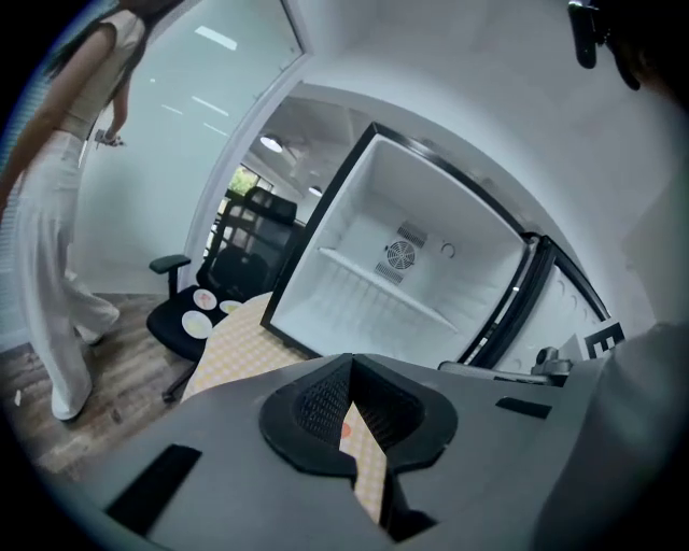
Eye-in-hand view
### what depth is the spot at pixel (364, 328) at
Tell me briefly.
49.2 centimetres from the camera.

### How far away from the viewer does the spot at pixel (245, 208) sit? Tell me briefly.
Roughly 90.3 centimetres from the viewpoint.

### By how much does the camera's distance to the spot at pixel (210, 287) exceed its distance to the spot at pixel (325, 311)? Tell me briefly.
32.1 centimetres farther.

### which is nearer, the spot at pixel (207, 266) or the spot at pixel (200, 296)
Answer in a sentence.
Pretty sure it's the spot at pixel (200, 296).

